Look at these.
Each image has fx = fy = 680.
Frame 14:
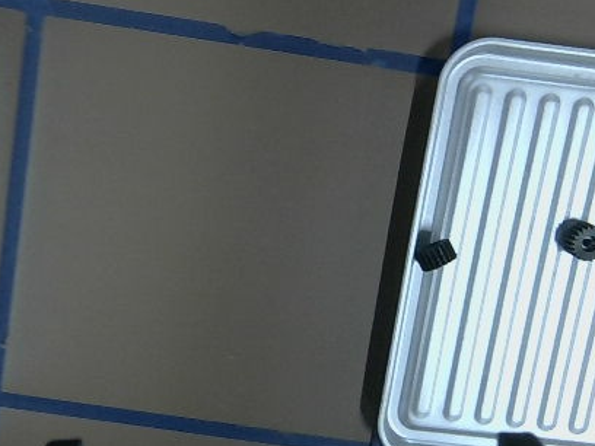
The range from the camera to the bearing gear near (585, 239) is 17 inches.
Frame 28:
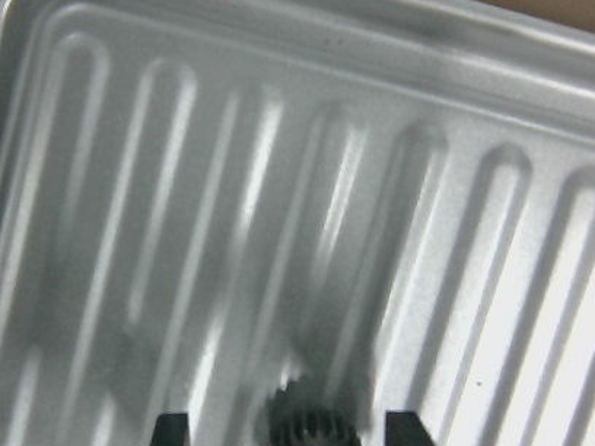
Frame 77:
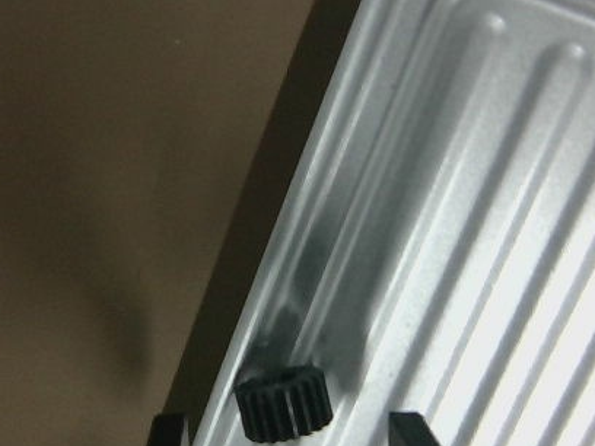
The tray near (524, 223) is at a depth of 7 inches.
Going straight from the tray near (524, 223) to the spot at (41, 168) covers 5 inches.
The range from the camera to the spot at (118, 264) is 7 inches.
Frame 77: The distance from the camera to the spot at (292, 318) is 7 inches.
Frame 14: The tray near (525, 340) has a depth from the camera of 17 inches.
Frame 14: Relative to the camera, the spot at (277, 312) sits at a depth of 17 inches.
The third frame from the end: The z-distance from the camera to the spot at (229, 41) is 15 inches.
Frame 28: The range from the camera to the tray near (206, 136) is 6 inches.
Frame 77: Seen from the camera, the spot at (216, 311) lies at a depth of 7 inches.
